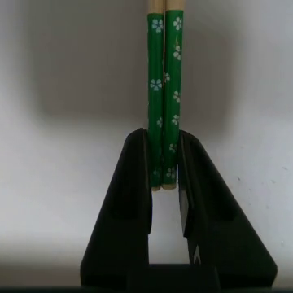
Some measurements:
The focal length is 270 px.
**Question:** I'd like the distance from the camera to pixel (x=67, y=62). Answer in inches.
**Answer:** Estimated at 5.1 in.

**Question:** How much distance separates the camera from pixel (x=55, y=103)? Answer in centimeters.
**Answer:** I'd say 14.2 cm.

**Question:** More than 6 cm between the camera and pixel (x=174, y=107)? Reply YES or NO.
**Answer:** YES

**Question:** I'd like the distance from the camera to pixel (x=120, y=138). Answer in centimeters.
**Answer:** Estimated at 15.0 cm.

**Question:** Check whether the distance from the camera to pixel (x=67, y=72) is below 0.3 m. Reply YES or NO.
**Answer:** YES

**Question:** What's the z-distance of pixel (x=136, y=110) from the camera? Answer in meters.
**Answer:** 0.142 m.

